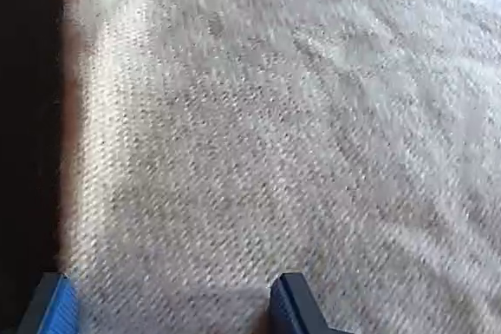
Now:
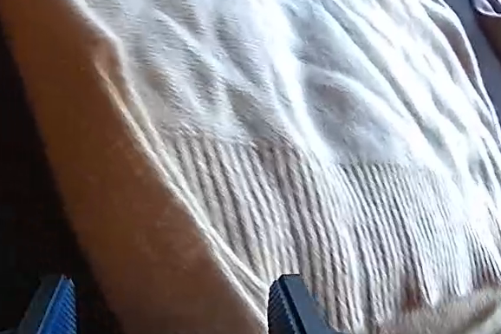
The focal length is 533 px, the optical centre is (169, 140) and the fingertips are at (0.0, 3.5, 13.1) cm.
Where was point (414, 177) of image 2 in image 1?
out of view
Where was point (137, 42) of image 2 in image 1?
[363, 294]
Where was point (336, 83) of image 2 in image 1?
out of view
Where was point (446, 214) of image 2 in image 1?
out of view
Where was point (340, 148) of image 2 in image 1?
out of view
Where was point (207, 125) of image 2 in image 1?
out of view
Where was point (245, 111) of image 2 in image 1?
out of view
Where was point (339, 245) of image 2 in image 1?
out of view
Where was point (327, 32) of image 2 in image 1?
out of view
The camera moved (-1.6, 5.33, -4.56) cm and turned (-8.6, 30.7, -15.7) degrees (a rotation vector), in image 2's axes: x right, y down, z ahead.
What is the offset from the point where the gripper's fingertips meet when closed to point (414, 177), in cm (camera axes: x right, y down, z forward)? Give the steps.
Match in image 1: out of view, so can't triangulate
Estimated depth ≈ 25.2 cm
Right of the camera ≈ 12.5 cm
Down from the camera ≈ 1.9 cm
Offset = (right, down, depth) − fingertips = (12.5, 1.9, 25.2) − (0.0, 3.5, 13.1) = (12.5, -1.6, 12.1) cm
If I closed now, would that point be between the fingertips? no
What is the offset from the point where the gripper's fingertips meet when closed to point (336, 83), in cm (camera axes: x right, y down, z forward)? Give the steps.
Match in image 1: out of view, so can't triangulate
Estimated depth ≈ 24.5 cm
Right of the camera ≈ 8.0 cm
Down from the camera ≈ -2.7 cm
Offset = (right, down, depth) − fingertips = (8.0, -2.7, 24.5) − (0.0, 3.5, 13.1) = (8.0, -6.2, 11.4) cm
If I closed now, would that point be between the fingertips? no
